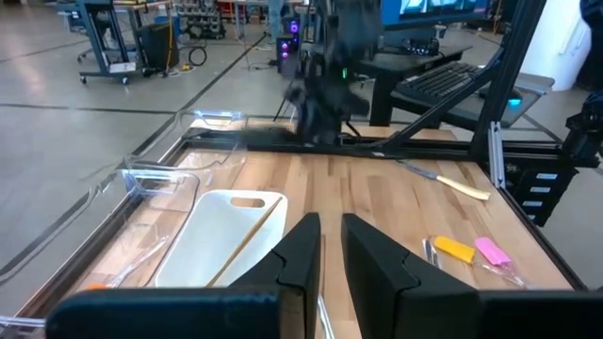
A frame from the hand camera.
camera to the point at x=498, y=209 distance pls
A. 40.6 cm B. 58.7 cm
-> B
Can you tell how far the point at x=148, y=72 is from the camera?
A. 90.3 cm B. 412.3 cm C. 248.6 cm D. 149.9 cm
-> B
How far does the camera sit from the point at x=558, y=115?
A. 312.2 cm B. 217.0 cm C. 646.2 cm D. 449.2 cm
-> A
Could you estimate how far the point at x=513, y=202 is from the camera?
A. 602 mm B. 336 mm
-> A
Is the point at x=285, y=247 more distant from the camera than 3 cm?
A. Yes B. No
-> A
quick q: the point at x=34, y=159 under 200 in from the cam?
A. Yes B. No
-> A
